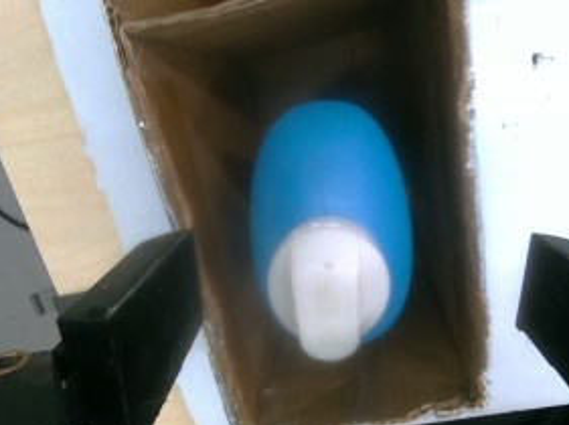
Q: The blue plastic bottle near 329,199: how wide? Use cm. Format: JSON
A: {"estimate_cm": 5.0}
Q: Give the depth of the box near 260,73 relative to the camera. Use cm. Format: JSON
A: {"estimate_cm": 27.8}
